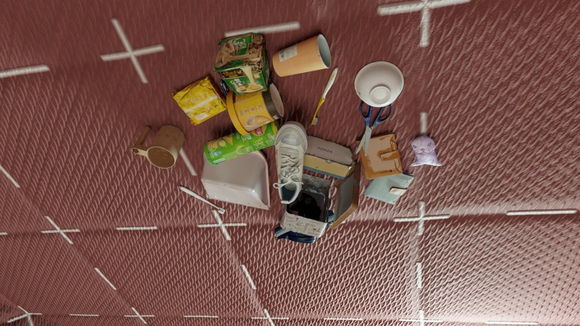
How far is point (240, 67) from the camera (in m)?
0.936
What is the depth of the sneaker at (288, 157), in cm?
109.0
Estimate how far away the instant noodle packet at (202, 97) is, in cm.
111.1
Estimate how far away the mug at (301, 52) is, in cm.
96.9
